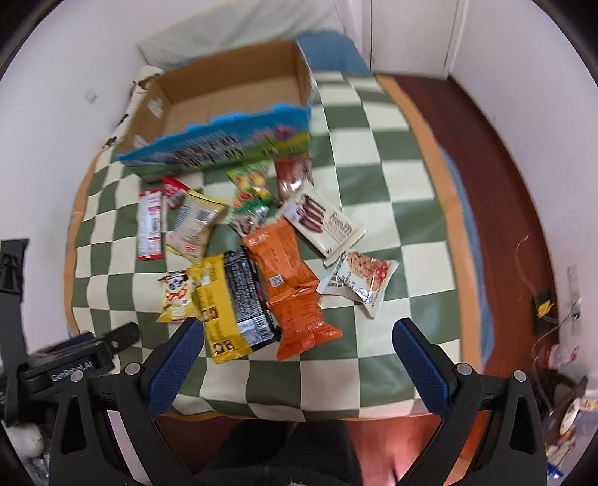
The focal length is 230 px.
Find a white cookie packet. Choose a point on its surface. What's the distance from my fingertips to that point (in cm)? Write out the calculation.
Where the fingertips would meet: pixel (299, 316), depth ~ 12.9 cm
White cookie packet: pixel (358, 277), depth ~ 31.7 cm
Forward = object depth - fingertip depth = 31.7 - 12.9 = 18.8 cm
Right of the fingertips ~ 8.4 cm
Down from the fingertips ~ -0.2 cm
Distance = sqrt(forward**2 + right**2 + down**2) = sqrt(18.8**2 + 8.4**2 + (-0.2)**2) = 20.6 cm
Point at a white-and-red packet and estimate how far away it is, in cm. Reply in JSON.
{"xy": [150, 199], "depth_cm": 38.5}
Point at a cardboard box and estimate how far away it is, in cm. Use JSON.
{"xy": [239, 105], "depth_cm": 41.4}
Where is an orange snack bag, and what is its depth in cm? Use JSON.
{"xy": [298, 313], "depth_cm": 30.3}
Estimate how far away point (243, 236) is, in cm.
35.6
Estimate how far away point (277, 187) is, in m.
0.369
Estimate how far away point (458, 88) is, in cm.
128.9
